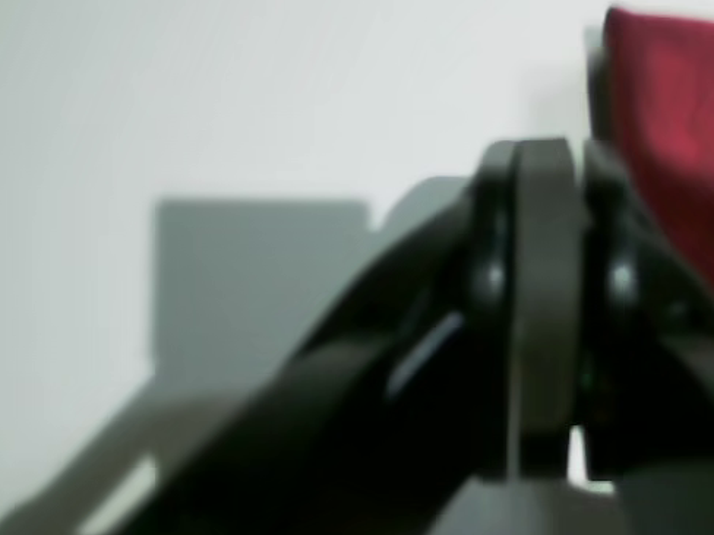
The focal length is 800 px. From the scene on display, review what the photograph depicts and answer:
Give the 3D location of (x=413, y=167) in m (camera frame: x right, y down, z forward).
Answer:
(0.012, -0.021, 0.166)

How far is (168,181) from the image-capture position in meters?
0.17

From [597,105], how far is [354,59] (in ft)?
0.17

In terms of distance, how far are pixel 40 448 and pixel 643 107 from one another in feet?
0.43

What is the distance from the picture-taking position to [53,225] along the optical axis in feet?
0.57

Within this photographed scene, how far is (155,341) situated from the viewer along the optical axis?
6.58 inches

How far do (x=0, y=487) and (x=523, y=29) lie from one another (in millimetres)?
135

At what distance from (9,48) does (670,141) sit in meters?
0.14

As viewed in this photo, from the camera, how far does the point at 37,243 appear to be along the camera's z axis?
0.17 meters

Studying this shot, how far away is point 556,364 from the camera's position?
0.10 metres

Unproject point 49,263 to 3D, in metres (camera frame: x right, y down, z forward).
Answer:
(-0.058, -0.001, 0.173)

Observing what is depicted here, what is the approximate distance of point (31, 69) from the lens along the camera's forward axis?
182mm

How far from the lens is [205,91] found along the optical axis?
0.577 ft

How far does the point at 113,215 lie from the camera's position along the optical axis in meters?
0.17

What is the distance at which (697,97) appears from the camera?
0.14m

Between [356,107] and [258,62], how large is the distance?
23mm

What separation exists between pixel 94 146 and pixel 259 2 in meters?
0.04

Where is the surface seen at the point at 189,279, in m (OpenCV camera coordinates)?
(-0.031, 0.002, 0.169)
